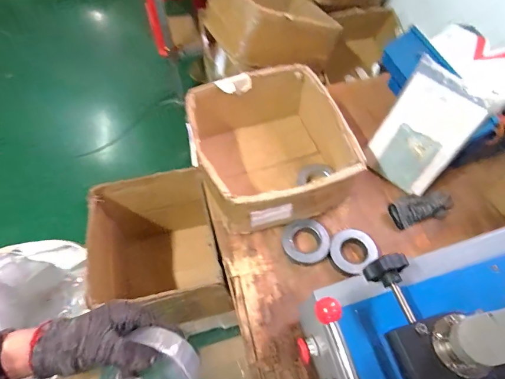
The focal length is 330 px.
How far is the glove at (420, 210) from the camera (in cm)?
81.9
